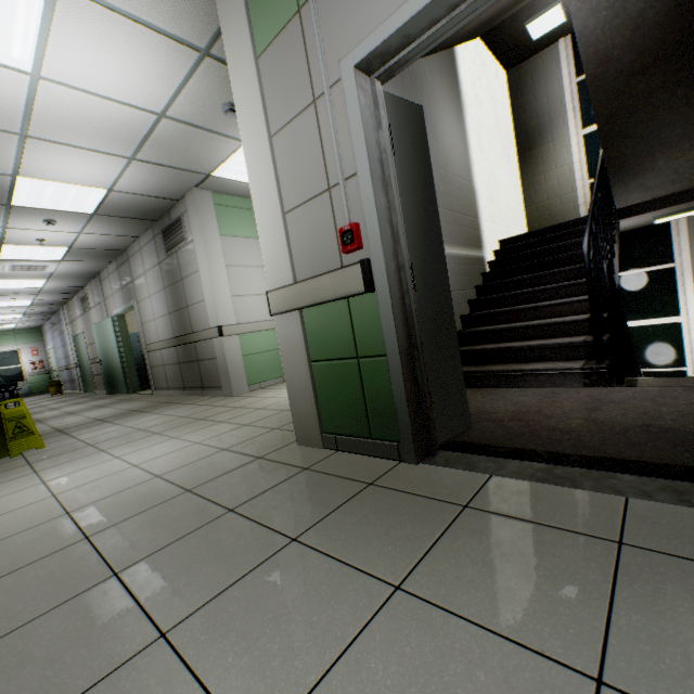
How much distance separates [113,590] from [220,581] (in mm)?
420

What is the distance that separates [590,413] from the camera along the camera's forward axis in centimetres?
220

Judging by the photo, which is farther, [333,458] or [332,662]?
[333,458]

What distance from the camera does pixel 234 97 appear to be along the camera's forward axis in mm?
2422

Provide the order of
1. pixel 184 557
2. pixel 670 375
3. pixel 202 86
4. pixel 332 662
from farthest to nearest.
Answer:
pixel 670 375, pixel 202 86, pixel 184 557, pixel 332 662

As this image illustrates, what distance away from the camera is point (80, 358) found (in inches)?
489

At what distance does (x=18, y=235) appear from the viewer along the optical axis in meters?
6.00

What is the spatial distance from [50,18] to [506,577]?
4.21 metres

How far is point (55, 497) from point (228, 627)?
210cm

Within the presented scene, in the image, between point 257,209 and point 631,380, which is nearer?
point 257,209

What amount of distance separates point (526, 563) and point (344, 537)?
63 centimetres

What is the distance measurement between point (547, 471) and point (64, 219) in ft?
24.2

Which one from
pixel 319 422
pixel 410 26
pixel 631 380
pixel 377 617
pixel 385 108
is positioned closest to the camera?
pixel 377 617

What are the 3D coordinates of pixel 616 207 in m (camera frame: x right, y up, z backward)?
(3.57, 1.85, -4.60)

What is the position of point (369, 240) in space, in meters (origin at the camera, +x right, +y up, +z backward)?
(0.12, 0.57, -1.86)

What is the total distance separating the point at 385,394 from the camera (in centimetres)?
199

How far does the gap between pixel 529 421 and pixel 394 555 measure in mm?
1487

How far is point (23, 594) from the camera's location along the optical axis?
1.33 m

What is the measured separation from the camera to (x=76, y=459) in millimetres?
3266

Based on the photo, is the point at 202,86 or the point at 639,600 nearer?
the point at 639,600

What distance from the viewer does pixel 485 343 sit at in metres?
3.87

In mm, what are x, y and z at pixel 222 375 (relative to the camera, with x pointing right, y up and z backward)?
(-2018, -467, -5641)

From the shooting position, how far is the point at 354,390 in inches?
84.5
